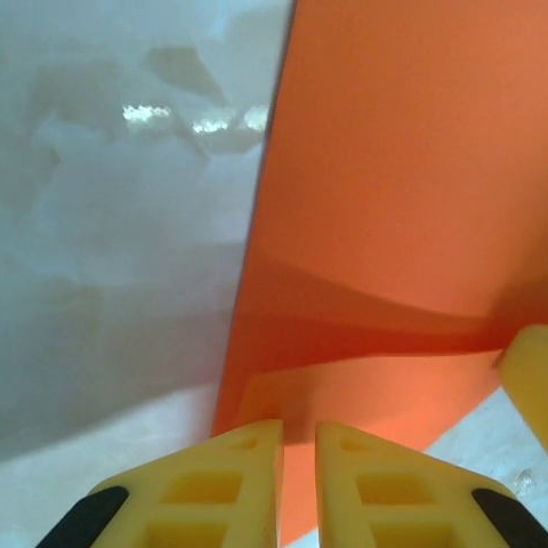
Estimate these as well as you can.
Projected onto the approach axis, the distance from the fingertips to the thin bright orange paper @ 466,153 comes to 2.5 centimetres.
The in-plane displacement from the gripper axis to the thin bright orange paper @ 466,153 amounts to 3.4 centimetres to the right and 5.4 centimetres up.
